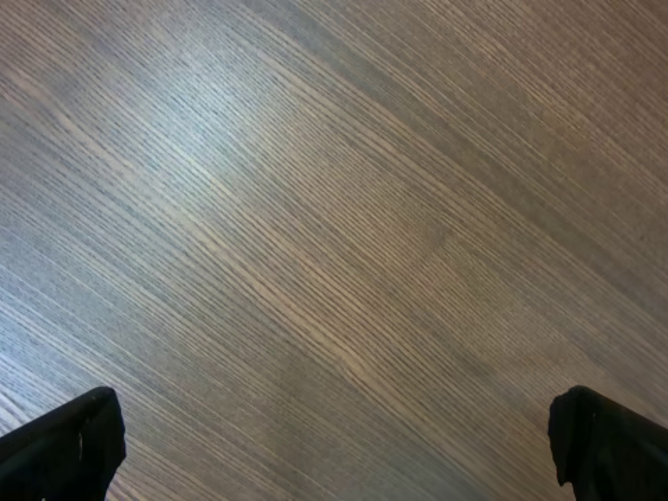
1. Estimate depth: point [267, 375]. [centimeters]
Roughly 24.7 centimeters.
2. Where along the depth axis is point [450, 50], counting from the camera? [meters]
Roughly 0.250 meters.
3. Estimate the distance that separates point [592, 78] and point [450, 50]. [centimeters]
Roughly 8.6 centimeters.
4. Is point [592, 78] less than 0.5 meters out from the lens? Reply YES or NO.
YES.
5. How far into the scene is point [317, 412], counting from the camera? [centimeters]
Roughly 24.9 centimeters.
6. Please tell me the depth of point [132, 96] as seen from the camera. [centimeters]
Roughly 23.8 centimeters.
